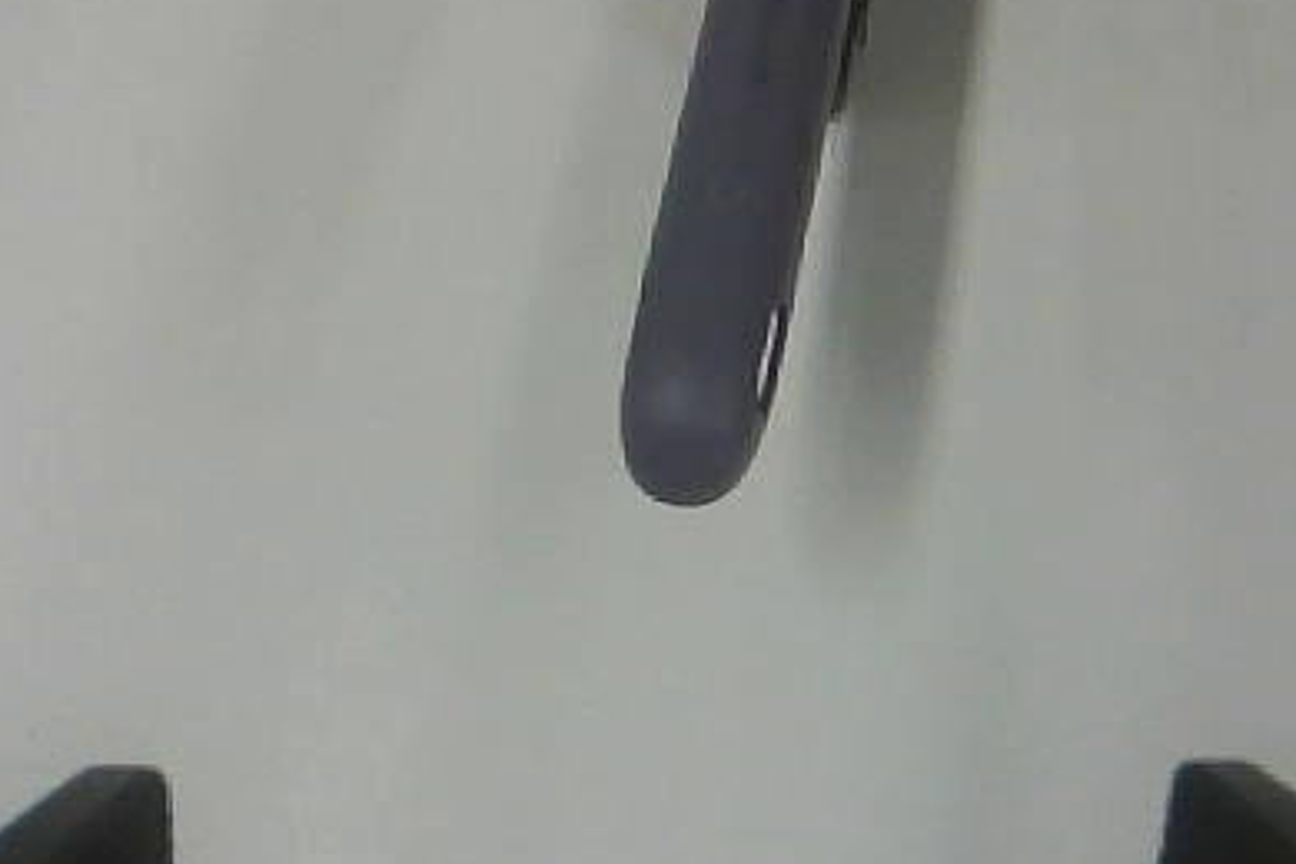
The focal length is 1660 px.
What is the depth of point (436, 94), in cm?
45.3
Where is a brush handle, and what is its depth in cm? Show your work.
Location: (709, 333)
Endpoints: (688, 85), (828, 115)
Size in pixels = √((828 - 688)² + (115 - 85)²) = 143 px
Physical size ≈ 2.7 cm
Depth = focal length × physical size / size in pixels = 1660 × 2.7 / 143 = 31.3 cm
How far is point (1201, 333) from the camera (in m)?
0.425
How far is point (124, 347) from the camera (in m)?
0.439
